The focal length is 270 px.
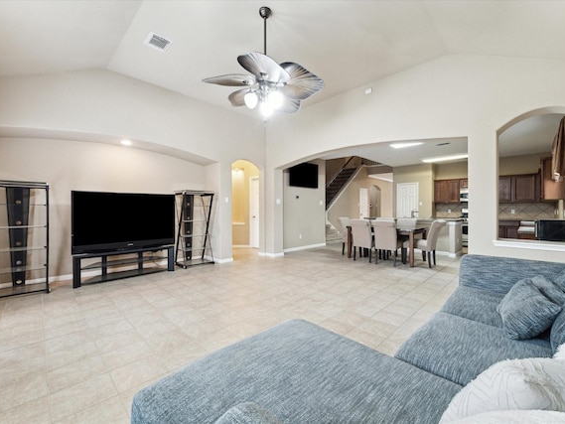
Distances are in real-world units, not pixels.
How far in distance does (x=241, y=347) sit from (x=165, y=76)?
4831 millimetres

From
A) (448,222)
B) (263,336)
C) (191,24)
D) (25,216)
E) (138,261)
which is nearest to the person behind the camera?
(263,336)

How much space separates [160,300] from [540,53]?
5.60 metres

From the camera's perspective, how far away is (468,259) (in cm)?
260

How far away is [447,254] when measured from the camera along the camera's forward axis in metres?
6.76

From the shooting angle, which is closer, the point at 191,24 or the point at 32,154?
the point at 191,24

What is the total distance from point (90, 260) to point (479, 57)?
705 cm

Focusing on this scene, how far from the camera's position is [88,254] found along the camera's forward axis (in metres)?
4.40

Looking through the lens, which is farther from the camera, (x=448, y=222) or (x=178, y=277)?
(x=448, y=222)

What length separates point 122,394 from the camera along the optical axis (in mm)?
1832

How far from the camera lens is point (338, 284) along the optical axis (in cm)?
424

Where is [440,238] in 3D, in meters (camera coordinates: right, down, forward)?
(4.14, 0.70, 6.88)

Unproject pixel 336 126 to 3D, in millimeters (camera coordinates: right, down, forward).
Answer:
(1083, -1706, 5339)

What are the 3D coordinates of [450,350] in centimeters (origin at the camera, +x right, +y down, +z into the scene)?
(89, 73, 139)

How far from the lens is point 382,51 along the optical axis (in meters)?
3.87

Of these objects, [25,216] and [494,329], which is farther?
[25,216]

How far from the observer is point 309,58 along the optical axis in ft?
13.4

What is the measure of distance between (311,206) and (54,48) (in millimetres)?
6204

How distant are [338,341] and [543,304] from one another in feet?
3.77

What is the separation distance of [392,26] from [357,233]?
389 cm

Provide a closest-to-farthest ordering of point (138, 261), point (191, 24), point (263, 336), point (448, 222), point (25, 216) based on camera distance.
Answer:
point (263, 336) → point (191, 24) → point (25, 216) → point (138, 261) → point (448, 222)

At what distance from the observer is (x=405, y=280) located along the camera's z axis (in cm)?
441

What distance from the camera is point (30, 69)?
3724mm
